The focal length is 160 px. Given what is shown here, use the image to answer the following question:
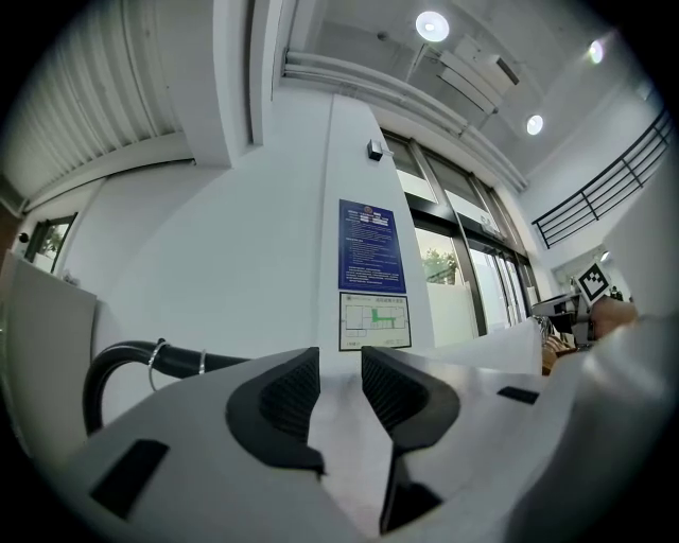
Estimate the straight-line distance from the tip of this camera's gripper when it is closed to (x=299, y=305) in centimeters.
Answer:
44.8

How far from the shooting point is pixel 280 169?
0.750m

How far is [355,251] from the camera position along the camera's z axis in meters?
0.656

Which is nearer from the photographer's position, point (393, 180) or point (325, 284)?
point (325, 284)

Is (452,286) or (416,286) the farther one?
(452,286)

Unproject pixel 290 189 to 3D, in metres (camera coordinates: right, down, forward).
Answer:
(-0.241, -0.398, 0.710)

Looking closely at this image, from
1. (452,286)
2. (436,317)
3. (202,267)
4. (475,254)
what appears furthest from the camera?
(475,254)

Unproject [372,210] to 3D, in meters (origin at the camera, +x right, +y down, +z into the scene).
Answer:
(0.167, -0.309, 0.776)

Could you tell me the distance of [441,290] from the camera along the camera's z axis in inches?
46.07

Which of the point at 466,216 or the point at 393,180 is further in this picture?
the point at 466,216

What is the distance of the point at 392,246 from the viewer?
28.38 inches

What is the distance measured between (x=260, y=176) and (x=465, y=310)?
5.811ft

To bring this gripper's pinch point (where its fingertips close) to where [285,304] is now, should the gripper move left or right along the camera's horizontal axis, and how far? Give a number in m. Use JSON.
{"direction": "left", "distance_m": 0.190}

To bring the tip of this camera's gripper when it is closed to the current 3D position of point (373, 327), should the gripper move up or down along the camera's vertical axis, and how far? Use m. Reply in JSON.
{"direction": "down", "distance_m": 0.152}

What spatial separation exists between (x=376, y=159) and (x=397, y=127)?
6.958 ft

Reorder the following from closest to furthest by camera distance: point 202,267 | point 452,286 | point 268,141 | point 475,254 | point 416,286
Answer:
point 202,267 → point 416,286 → point 268,141 → point 452,286 → point 475,254

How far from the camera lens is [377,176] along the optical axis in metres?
0.914

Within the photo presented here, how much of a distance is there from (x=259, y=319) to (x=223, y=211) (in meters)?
0.497

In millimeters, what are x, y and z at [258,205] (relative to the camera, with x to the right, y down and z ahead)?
(-362, -294, 638)

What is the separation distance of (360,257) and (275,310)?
0.382 meters

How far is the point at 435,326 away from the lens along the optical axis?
1033 mm

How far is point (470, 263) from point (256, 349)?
5.781 feet

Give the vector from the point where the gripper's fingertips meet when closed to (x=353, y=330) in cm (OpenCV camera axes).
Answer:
(4.0, 15.4, 43.0)

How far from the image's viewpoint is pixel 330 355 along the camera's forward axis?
49.1cm

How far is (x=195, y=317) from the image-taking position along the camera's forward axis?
1.388 ft

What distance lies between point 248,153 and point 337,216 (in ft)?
2.322

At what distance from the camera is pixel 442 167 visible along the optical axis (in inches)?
98.12
